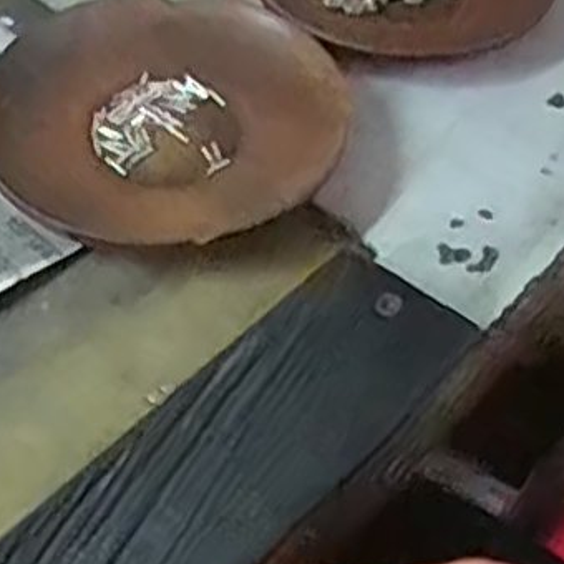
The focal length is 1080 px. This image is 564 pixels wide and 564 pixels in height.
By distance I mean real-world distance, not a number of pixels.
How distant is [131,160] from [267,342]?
88 mm

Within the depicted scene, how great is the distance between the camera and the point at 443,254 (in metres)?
0.333

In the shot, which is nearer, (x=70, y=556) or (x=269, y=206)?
(x=70, y=556)

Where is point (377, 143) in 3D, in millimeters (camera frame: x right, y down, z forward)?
(31, -45, 351)

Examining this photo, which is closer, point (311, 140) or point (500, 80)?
point (311, 140)

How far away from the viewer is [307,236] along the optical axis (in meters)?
0.329

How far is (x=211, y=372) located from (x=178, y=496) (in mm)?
36

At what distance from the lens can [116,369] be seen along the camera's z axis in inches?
11.83

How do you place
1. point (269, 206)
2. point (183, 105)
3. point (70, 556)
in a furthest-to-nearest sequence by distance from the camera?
1. point (183, 105)
2. point (269, 206)
3. point (70, 556)

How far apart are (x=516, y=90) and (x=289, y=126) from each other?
87 mm

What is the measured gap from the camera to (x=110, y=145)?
34.7 cm

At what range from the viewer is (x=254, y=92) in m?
0.360

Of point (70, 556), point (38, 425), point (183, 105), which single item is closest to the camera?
point (70, 556)

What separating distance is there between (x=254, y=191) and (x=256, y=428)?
0.087m

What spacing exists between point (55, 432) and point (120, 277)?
0.176 ft

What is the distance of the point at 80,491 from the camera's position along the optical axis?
26.6cm

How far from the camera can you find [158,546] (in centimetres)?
25.7

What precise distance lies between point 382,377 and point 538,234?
0.081 meters

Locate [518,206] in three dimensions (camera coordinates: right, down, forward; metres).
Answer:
(0.075, -0.024, 0.344)

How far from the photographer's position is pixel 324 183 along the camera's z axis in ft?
1.103

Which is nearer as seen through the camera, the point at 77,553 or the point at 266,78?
the point at 77,553

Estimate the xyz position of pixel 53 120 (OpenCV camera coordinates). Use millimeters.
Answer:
(-73, -52, 348)

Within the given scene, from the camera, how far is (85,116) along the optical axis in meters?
0.354
